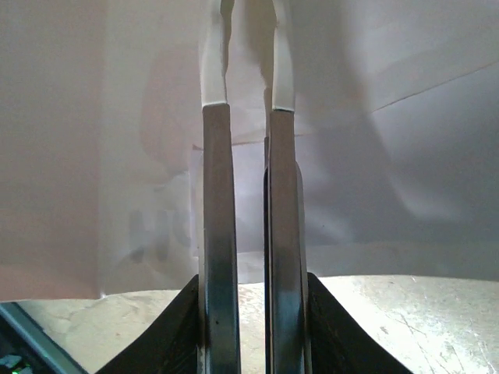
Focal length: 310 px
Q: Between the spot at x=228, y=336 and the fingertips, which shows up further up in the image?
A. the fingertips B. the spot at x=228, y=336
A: A. the fingertips
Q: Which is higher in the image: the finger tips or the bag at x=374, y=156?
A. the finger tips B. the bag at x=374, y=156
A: B. the bag at x=374, y=156
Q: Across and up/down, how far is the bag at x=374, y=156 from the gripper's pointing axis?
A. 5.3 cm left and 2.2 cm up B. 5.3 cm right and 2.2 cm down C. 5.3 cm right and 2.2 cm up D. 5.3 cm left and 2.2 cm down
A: C. 5.3 cm right and 2.2 cm up
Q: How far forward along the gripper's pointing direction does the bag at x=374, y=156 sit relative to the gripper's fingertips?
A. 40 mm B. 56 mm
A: B. 56 mm
